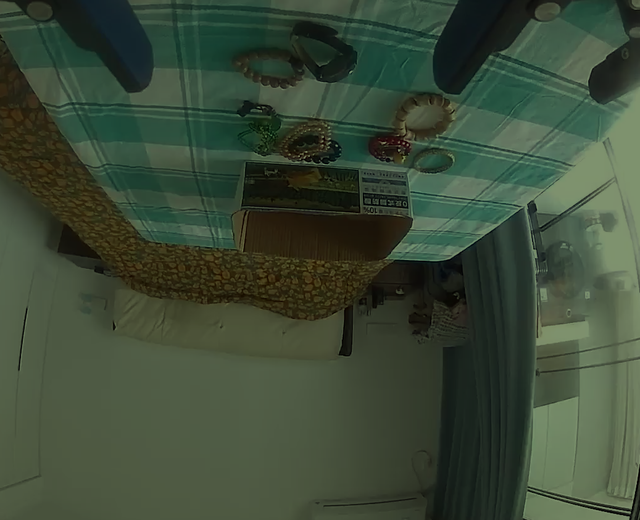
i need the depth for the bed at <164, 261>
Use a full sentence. From the viewpoint of this photo, the bed at <164, 261> is 2.21 m away.
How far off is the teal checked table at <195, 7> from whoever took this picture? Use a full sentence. From where the picture was taken, the teal checked table at <195, 7> is about 0.30 m away.
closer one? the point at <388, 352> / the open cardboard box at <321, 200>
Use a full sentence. Comparing how far the point at <388, 352> and the open cardboard box at <321, 200> are from the camera, the nearer is the open cardboard box at <321, 200>.
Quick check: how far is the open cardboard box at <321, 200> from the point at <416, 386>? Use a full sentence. Taking depth into account, the open cardboard box at <321, 200> and the point at <416, 386> are 2.63 m apart.
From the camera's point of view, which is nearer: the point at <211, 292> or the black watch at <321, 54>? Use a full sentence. Of the point at <211, 292> and the black watch at <321, 54>, the shallower in depth is the black watch at <321, 54>.
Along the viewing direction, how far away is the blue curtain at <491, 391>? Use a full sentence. The estimated depth of the blue curtain at <491, 391> from the camera is 1.94 m.
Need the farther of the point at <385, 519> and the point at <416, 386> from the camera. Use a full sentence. Ranking the point at <385, 519> and the point at <416, 386> by depth, the farther comes out as the point at <416, 386>.
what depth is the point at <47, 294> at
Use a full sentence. Looking through the camera, the point at <47, 294> is about 2.47 m away.
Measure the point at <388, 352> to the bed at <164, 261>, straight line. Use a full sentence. The 3D distance between the point at <388, 352> and the bed at <164, 261> comes to 1.78 m.
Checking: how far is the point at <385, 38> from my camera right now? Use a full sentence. From the viewpoint of this photo, the point at <385, 38> is 0.34 m away.
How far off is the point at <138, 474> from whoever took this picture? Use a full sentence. Looking through the camera, the point at <138, 474> is about 2.33 m away.
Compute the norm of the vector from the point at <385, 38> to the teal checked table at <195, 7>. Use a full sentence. Taking depth into account, the point at <385, 38> and the teal checked table at <195, 7> are 0.20 m apart.
